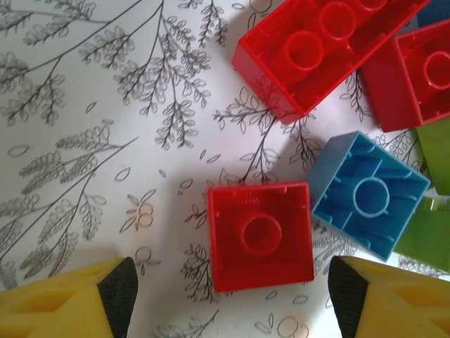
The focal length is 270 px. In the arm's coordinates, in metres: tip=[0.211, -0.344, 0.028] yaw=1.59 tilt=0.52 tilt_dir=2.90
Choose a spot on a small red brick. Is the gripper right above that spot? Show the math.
Small red brick: at (260, 236)
Spot straight below the gripper: (232, 269)
Error right in the picture ≈ 0.008 m
Error up in the picture ≈ 0.013 m
Picture right, in the arm's axes = (cos(yaw), sin(yaw)) = (cos(1.59), sin(1.59)) = (-0.019, 1.000)
Picture up, in the arm's axes = (-sin(yaw), cos(yaw)) = (-1.000, -0.019)
Move = error right × picture right + error up × picture up = 0.008 × (-0.019, 1.000) + 0.013 × (-1.000, -0.019) = (-0.013, 0.008) m
Target = tip + move = (0.211, -0.344) + (-0.013, 0.008) = (0.198, -0.336) m
Length of the move = √((-0.013)² + 0.008²) = 0.015 m
Lined up (within 0.02 m)? 0.015 < 0.02, so yes
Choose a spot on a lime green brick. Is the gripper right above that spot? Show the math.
Lime green brick: at (430, 240)
Spot straight below the gripper: (232, 269)
Error right in the picture ≈ 0.070 m
Error up in the picture ≈ 0.009 m
Picture right, in the arm's axes = (cos(yaw), sin(yaw)) = (cos(1.59), sin(1.59)) = (-0.019, 1.000)
Picture up, in the arm's axes = (-sin(yaw), cos(yaw)) = (-1.000, -0.019)
Move = error right × picture right + error up × picture up = 0.070 × (-0.019, 1.000) + 0.009 × (-1.000, -0.019) = (-0.010, 0.070) m
Target = tip + move = (0.211, -0.344) + (-0.010, 0.070) = (0.201, -0.274) m
Length of the move = √((-0.010)² + 0.070²) = 0.071 m
Lined up (within 0.02 m)? 0.071 ≥ 0.02, so no
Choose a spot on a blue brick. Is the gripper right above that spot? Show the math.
Blue brick: at (369, 193)
Spot straight below the gripper: (232, 269)
Error right in the picture ≈ 0.051 m
Error up in the picture ≈ 0.025 m
Picture right, in the arm's axes = (cos(yaw), sin(yaw)) = (cos(1.59), sin(1.59)) = (-0.019, 1.000)
Picture up, in the arm's axes = (-sin(yaw), cos(yaw)) = (-1.000, -0.019)
Move = error right × picture right + error up × picture up = 0.051 × (-0.019, 1.000) + 0.025 × (-1.000, -0.019) = (-0.026, 0.051) m
Target = tip + move = (0.211, -0.344) + (-0.026, 0.051) = (0.185, -0.293) m
Length of the move = √((-0.026)² + 0.051²) = 0.057 m
Lined up (within 0.02 m)? 0.057 ≥ 0.02, so no
